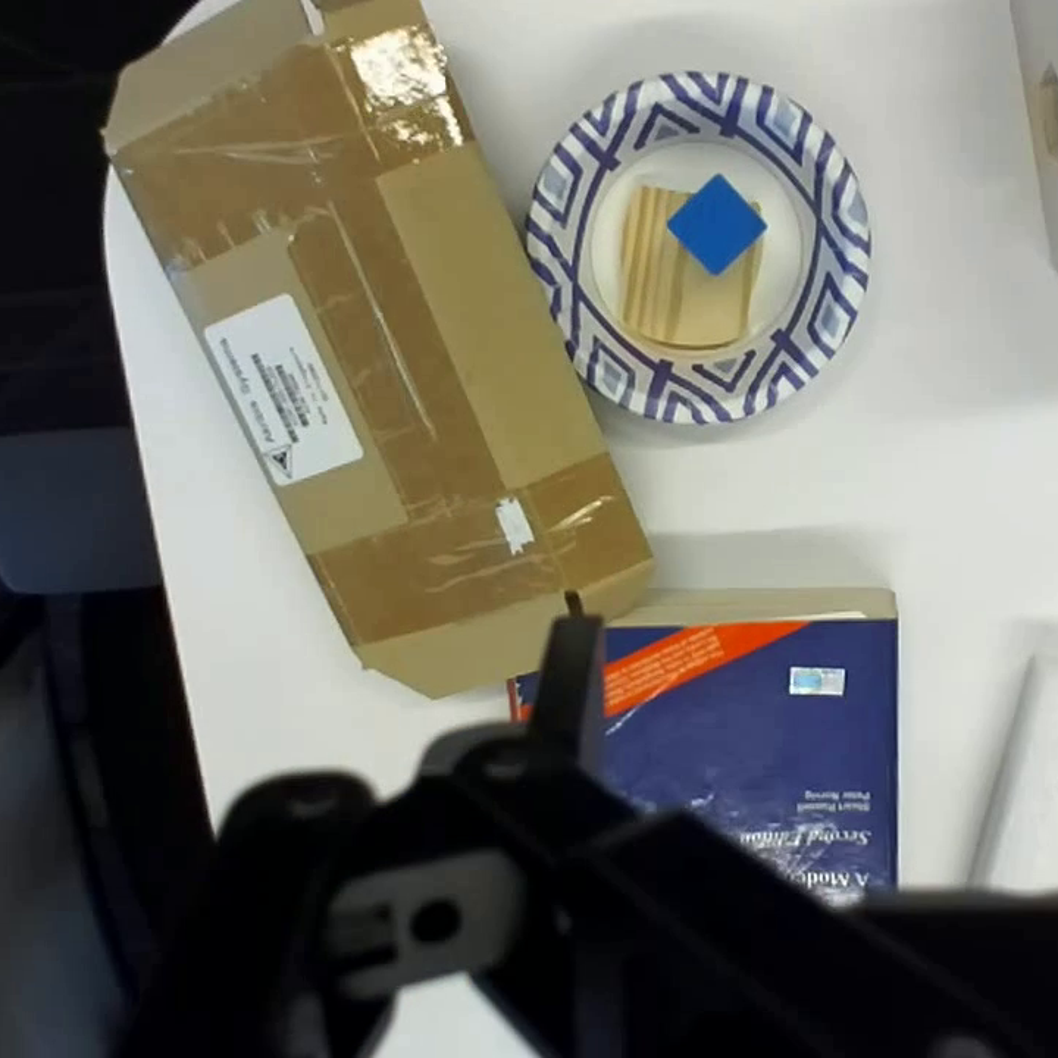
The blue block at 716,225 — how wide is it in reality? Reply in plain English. Something like 0.035 m.
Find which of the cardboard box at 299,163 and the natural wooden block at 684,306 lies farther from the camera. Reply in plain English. Probably the natural wooden block.
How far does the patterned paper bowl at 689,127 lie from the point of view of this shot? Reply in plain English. The camera is 0.480 m from the patterned paper bowl at 689,127.
